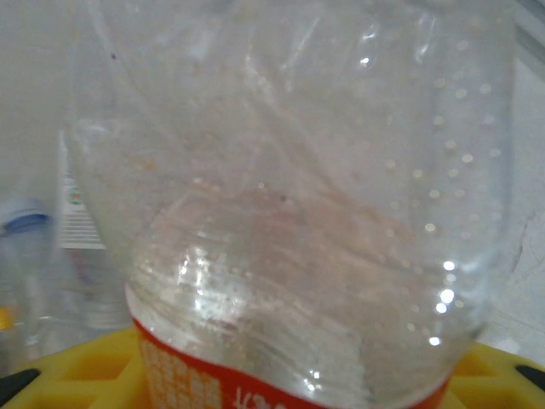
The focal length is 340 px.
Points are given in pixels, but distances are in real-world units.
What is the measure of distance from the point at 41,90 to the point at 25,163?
72mm

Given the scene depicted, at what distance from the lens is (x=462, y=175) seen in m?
0.209

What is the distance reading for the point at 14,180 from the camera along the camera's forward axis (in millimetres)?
324

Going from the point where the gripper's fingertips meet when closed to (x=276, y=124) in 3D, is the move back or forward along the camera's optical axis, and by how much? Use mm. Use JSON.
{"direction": "forward", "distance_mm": 140}

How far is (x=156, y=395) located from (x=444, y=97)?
0.762 feet

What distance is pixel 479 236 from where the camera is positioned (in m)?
0.206

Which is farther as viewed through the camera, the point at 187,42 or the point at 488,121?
the point at 187,42

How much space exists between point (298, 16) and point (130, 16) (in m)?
0.153

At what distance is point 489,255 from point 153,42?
0.298 meters

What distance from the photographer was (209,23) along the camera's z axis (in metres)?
0.268

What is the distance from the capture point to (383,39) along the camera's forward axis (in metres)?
0.229

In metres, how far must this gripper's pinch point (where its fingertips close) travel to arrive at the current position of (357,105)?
0.178

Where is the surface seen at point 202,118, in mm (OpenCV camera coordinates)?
(-50, -65, 251)

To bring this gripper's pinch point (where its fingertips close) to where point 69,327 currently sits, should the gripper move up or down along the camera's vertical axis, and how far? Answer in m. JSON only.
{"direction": "down", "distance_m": 0.060}

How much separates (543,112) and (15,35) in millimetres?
457

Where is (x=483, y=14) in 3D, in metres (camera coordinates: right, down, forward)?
(0.140, -0.124, 0.217)

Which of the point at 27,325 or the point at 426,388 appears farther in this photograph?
the point at 27,325

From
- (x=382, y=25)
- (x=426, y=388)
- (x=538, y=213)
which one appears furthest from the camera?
(x=382, y=25)

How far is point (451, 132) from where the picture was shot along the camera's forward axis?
0.698 ft

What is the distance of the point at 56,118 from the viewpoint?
0.313 m

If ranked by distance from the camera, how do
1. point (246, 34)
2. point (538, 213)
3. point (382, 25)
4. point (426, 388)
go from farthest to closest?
point (246, 34), point (382, 25), point (538, 213), point (426, 388)

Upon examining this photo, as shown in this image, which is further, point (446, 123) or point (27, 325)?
point (27, 325)

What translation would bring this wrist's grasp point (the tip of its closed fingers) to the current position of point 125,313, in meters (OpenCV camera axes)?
(-0.115, 0.051, 0.173)

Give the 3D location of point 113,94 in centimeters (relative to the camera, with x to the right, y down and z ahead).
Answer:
(-13.3, -9.6, 28.6)

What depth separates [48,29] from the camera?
0.323 m

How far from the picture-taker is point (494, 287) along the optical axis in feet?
0.666

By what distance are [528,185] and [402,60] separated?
11.1 cm
